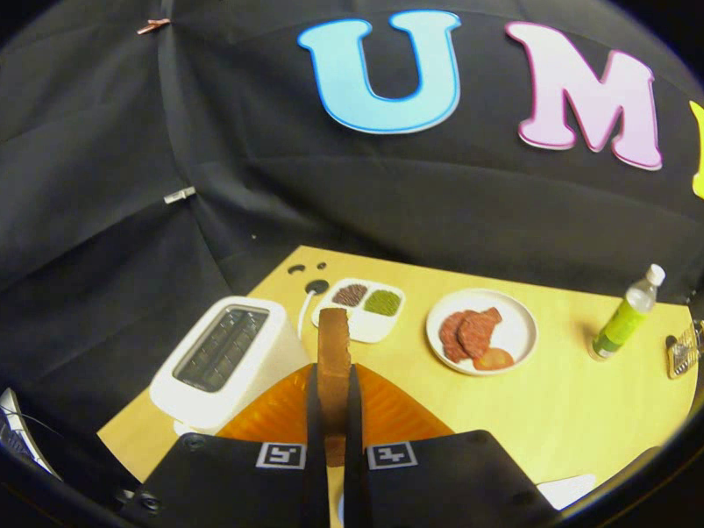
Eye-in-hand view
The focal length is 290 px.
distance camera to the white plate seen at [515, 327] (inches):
17.6
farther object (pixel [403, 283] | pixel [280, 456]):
pixel [403, 283]
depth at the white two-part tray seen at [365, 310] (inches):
20.8
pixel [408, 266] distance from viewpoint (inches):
26.0
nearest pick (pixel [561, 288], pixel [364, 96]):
pixel [364, 96]
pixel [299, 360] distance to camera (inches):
14.7
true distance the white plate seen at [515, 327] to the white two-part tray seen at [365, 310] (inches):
11.2
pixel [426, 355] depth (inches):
17.4
